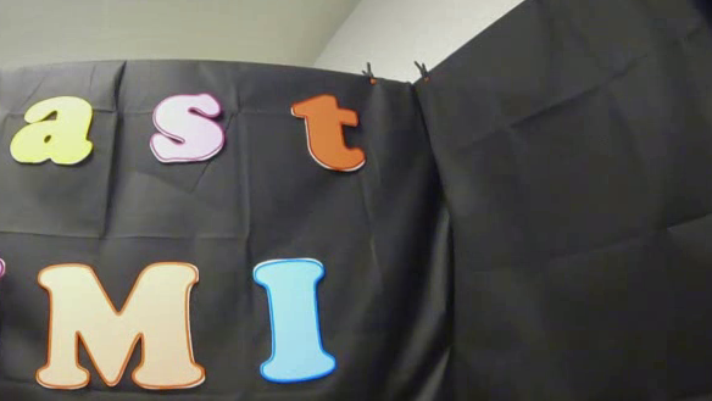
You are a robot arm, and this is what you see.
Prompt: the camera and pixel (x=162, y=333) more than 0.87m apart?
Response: No

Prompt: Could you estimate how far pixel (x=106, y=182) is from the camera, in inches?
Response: About 27in

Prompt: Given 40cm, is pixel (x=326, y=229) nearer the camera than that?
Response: No

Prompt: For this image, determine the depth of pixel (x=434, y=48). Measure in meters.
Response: About 1.29m

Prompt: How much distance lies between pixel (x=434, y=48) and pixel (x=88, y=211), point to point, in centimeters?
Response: About 124cm

